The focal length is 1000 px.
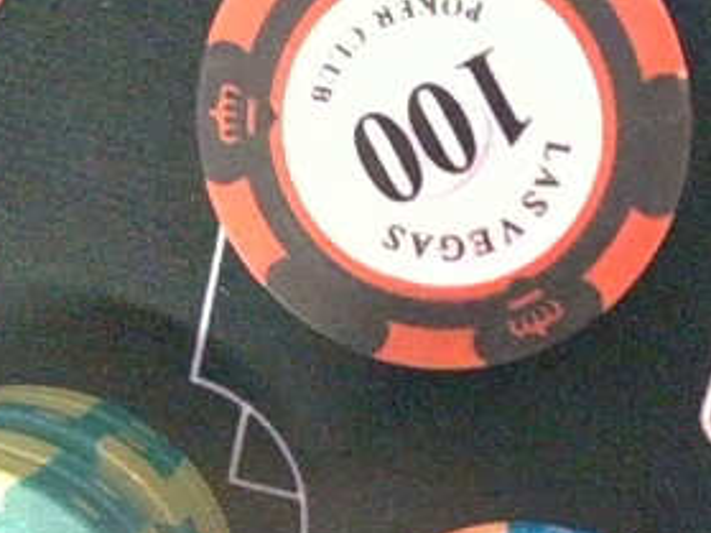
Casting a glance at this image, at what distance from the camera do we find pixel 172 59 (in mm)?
99

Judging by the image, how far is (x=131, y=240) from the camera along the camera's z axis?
0.335ft

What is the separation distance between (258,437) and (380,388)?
0.044 ft

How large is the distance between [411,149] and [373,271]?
11 millimetres

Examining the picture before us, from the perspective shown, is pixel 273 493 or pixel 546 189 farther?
pixel 273 493

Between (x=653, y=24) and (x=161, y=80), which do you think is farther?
(x=161, y=80)

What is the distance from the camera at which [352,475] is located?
0.102m

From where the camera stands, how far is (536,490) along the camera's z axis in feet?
0.324

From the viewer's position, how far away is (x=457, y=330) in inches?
3.31

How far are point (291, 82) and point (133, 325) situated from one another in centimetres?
3.3

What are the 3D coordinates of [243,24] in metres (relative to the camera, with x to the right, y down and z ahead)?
(-0.009, -0.019, 0.083)

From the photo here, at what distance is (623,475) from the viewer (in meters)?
0.097

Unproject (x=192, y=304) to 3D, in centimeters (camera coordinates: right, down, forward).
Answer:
(-1.6, 0.4, 10.2)

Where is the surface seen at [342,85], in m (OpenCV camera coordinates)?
(-0.001, -0.015, 0.083)

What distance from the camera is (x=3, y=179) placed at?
0.103 meters

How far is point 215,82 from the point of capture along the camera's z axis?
8.4 cm

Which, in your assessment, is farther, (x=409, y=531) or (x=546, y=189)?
(x=409, y=531)

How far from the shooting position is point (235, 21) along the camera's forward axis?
8.3 cm

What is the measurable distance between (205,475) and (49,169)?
0.110 ft

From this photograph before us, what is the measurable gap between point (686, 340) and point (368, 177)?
0.036 m
